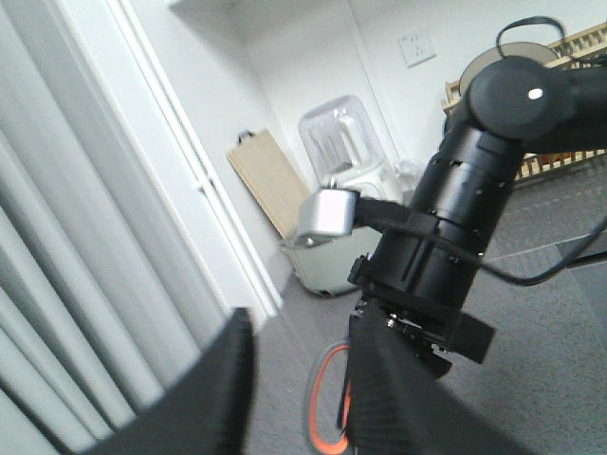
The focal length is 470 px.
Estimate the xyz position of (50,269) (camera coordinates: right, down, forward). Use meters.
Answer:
(-0.341, 0.082, 0.635)

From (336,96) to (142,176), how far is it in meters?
0.678

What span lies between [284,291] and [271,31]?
70.2cm

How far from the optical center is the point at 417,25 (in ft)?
3.991

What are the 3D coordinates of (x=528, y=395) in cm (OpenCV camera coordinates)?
(27.3, 22.8, 57.4)

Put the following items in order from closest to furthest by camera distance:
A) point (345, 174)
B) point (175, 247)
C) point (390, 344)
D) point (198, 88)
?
point (390, 344)
point (175, 247)
point (198, 88)
point (345, 174)

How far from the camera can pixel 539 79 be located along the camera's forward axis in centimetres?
28.6

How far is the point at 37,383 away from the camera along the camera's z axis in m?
0.571

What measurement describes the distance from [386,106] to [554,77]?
1.042 m

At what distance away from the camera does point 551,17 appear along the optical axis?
45.52 inches

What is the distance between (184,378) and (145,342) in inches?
29.10

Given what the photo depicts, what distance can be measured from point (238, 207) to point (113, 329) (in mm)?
427

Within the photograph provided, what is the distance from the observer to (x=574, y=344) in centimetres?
61.9

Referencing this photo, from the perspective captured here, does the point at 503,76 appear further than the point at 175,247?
No

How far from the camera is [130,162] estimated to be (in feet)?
2.595

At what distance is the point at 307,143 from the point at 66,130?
655 millimetres

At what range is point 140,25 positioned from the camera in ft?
2.806

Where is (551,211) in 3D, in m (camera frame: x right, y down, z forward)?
(0.507, 0.006, 0.966)

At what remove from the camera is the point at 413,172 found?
1299 millimetres

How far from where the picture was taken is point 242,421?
0.090 metres

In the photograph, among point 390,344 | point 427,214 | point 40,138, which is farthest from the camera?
point 40,138

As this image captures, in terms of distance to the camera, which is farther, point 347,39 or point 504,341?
point 347,39

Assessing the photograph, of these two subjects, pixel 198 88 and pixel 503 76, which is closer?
pixel 503 76
